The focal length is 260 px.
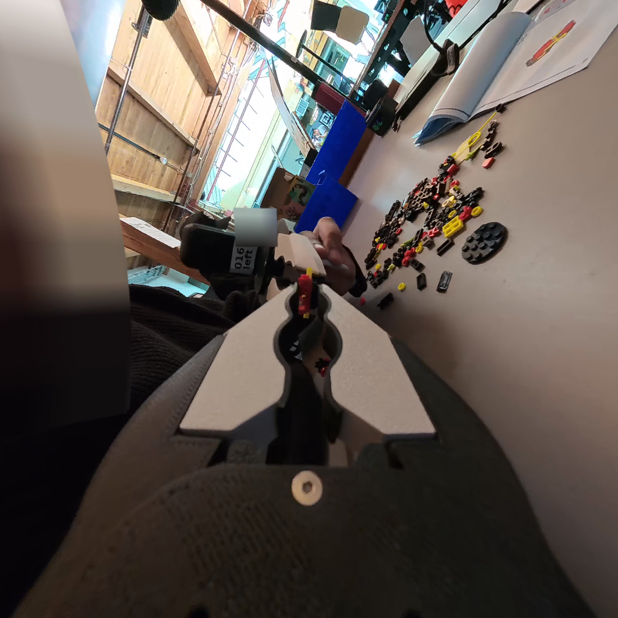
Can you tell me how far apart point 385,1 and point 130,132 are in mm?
3734

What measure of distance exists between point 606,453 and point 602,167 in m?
0.144

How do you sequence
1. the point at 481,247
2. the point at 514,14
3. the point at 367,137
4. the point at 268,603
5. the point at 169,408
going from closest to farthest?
the point at 268,603
the point at 169,408
the point at 481,247
the point at 514,14
the point at 367,137

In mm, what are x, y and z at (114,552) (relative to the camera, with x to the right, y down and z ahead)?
(-31, 39, 42)

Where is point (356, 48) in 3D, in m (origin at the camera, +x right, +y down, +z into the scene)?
(0.709, -3.916, 3.896)

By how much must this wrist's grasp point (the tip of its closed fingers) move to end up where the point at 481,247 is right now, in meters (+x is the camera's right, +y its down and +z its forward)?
(0.124, -0.030, 0.033)

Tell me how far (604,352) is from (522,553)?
4.15 inches

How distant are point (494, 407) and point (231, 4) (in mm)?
6896

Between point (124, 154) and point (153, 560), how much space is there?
518.1cm

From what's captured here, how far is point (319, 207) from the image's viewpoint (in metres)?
0.633

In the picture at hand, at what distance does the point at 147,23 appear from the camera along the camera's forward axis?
2715mm

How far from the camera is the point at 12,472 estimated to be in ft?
0.602

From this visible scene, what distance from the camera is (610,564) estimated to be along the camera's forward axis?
3.22 inches

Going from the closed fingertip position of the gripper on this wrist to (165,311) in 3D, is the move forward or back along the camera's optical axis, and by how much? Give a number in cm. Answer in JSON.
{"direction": "forward", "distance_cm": 23.2}

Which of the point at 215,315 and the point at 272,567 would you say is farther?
the point at 215,315

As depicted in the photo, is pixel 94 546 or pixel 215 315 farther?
pixel 215 315

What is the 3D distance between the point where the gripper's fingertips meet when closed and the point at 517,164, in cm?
18.9

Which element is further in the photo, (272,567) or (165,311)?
(165,311)

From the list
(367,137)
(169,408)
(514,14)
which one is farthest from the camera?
(367,137)

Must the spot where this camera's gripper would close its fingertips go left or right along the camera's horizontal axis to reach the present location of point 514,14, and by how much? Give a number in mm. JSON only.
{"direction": "right", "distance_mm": 214}

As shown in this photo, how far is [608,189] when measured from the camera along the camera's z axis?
13.1 centimetres

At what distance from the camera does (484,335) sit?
0.520ft

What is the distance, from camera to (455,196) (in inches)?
9.74

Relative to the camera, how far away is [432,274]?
0.759 feet

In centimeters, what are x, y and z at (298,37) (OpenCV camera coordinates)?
(-18.8, -472.9, 451.1)

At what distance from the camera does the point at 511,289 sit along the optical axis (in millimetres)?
155

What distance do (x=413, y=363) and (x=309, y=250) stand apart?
128mm
